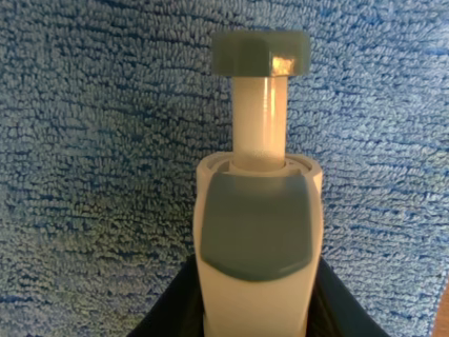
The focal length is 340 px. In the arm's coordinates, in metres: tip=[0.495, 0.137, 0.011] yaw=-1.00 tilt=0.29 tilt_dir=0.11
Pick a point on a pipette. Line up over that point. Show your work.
Pipette: at (258, 242)
Where the gripper would land: (242, 246)
Gap right in the image ≈ 0.000 m
Gap up in the image ≈ 0.024 m
Image right, in the arm's axes = (cos(yaw), sin(yaw)) = (cos(-1.00), sin(-1.00)) = (0.540, -0.841)
Image up, in the arm's axes = (-sin(yaw), cos(yaw)) = (0.841, 0.540)
Move = gap right × image right + gap up × image up = 0.000 × (0.540, -0.841) + 0.024 × (0.841, 0.540) = (0.020, 0.013) m
Goal = tip + move = (0.495, 0.137) + (0.020, 0.013) = (0.515, 0.150) m
Distance to move = √(0.020² + 0.013²) = 0.024 m
Lined up before moving (within 0.02 m)? 0.024 ≥ 0.02, so no
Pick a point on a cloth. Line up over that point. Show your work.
Cloth: at (54, 147)
Where the gripper would land: (242, 246)
Gap right in the image ≈ -0.057 m
Gap up in the image ≈ 0.034 m
Image right, in the arm's axes = (cos(yaw), sin(yaw)) = (cos(-1.00), sin(-1.00)) = (0.540, -0.841)
Image up, in the arm's axes = (-sin(yaw), cos(yaw)) = (0.841, 0.540)
Move = gap right × image right + gap up × image up = -0.057 × (0.540, -0.841) + 0.034 × (0.841, 0.540) = (-0.002, 0.066) m
Goal = tip + move = (0.495, 0.137) + (-0.002, 0.066) = (0.493, 0.203) m
Distance to move = √((-0.002)² + 0.066²) = 0.066 m
Lined up before moving (within 0.02 m)? 0.066 ≥ 0.02, so no
